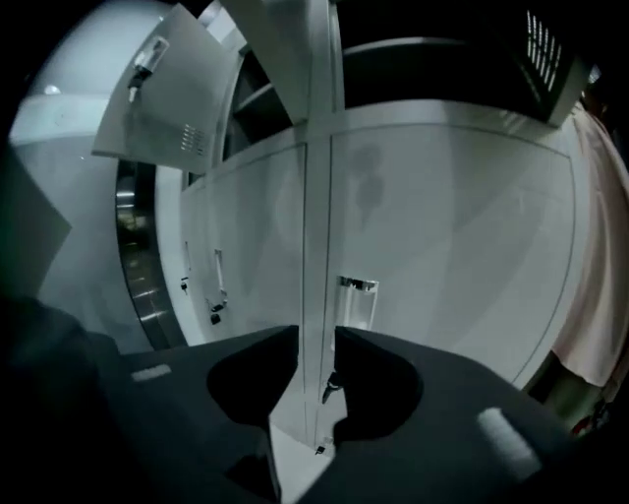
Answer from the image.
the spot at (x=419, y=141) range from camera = 0.09 meters
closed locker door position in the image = (x=442, y=247)
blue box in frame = no
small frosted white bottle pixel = not in this picture
